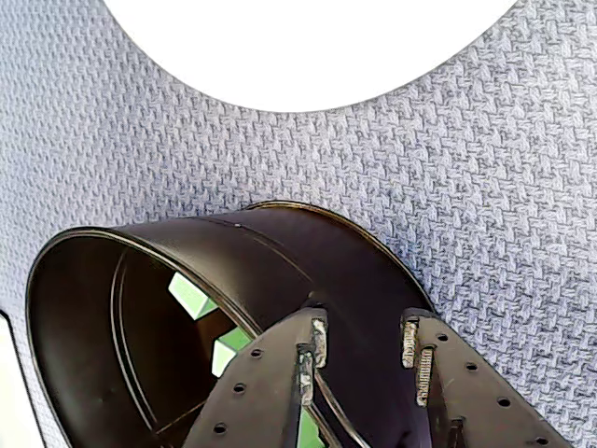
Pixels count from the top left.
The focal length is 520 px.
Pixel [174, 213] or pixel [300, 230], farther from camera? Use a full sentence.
Given pixel [174, 213] and pixel [300, 230], the farther one from the lens is pixel [174, 213].
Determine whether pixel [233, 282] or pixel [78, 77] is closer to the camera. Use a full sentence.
Checking pixel [233, 282] against pixel [78, 77], the one with less depth is pixel [233, 282].
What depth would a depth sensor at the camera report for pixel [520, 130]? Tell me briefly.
The camera's distance to pixel [520, 130] comes out to 17.0 cm.
